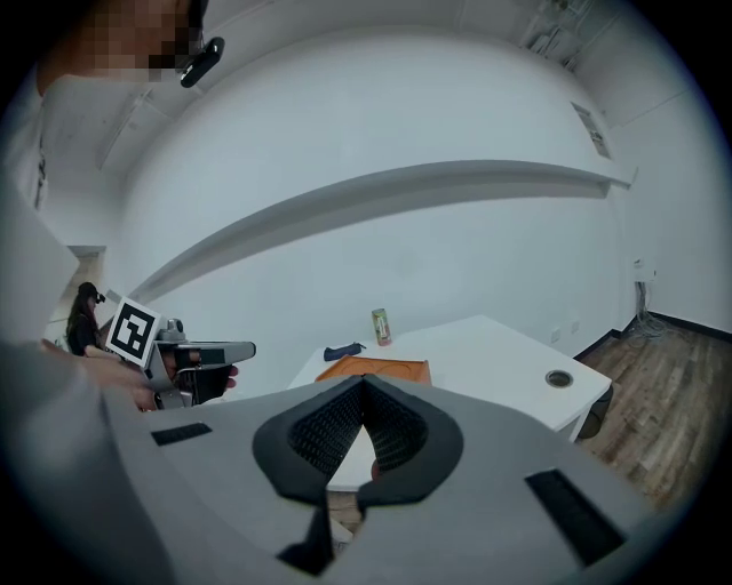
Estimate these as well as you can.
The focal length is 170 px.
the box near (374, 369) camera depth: 40.9 centimetres
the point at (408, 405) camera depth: 7.0 centimetres
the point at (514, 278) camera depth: 77.1 centimetres
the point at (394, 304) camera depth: 84.1 centimetres
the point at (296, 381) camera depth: 55.0 centimetres
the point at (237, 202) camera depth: 71.5 centimetres
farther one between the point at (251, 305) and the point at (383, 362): The point at (251, 305)
